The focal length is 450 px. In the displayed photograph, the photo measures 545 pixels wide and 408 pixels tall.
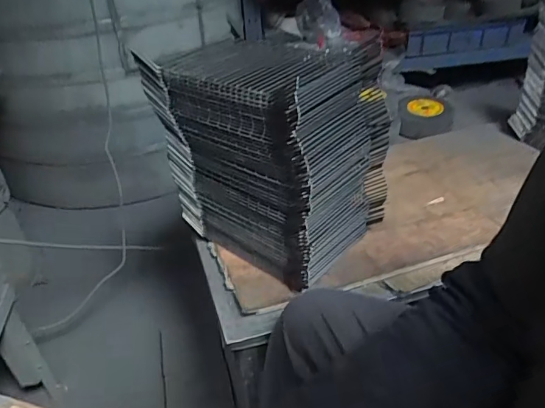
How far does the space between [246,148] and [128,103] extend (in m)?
0.959

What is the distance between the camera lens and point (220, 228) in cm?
77.7

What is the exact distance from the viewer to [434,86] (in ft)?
7.708

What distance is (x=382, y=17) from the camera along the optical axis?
2.570 metres

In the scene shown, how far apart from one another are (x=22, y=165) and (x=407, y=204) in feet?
4.288

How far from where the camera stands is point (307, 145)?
2.001ft

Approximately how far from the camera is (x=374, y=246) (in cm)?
80.0

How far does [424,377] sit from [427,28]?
235.8cm

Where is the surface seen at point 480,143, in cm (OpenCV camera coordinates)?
(50.1, -14.5, 110.1)

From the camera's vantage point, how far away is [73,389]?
1.110 meters

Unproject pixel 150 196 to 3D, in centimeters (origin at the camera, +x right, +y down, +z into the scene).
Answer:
(-46.1, -3.0, 171.6)

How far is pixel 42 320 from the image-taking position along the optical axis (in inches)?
53.62

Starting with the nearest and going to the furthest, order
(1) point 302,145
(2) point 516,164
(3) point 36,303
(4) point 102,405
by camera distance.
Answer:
(1) point 302,145 → (2) point 516,164 → (4) point 102,405 → (3) point 36,303

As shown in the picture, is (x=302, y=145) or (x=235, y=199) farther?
(x=235, y=199)

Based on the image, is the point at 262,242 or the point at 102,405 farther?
the point at 102,405

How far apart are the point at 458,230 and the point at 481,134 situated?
1.432 feet

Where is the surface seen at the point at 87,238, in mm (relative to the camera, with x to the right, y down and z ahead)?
(-717, 135, 1753)

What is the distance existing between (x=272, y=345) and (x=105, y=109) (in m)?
1.106

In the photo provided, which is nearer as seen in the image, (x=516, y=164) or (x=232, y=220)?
(x=232, y=220)

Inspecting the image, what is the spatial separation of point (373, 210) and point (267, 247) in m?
0.209

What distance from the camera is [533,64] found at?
1.025 meters

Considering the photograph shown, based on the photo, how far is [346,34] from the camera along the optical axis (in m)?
2.081

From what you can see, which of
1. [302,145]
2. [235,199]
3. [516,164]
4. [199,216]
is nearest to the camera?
[302,145]
